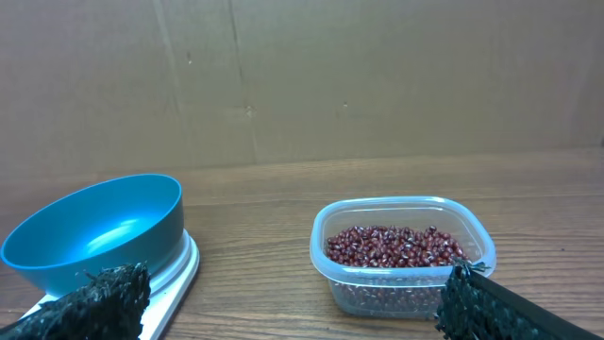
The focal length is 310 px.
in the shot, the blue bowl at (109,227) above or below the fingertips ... above
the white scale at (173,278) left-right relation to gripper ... left
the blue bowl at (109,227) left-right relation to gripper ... left
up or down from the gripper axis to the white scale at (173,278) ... down
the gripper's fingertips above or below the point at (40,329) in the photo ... above
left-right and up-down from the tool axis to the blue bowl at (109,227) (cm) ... left: 24.4, down: 15.8
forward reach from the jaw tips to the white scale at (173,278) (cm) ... 17.9
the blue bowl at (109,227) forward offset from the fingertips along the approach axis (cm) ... 24.9
